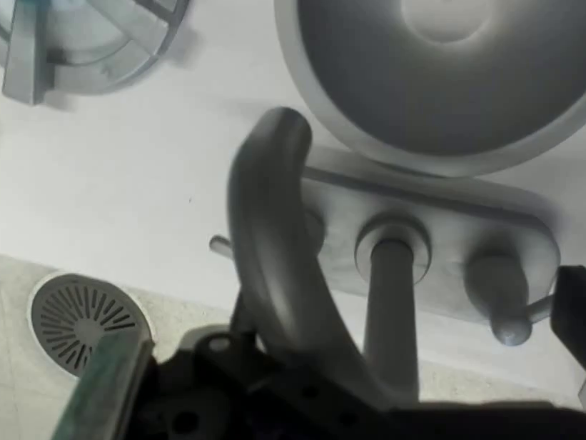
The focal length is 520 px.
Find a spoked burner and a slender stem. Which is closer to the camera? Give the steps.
Spoked burner: at (125, 13), depth: about 26.1 cm
Slender stem: at (392, 316), depth: about 21.0 cm
Compare the depths: 21.0 < 26.1
Closer: slender stem
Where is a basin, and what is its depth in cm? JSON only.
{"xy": [470, 165], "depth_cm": 26.7}
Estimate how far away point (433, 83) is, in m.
0.26
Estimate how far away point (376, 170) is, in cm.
28.9
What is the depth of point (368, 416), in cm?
8.5
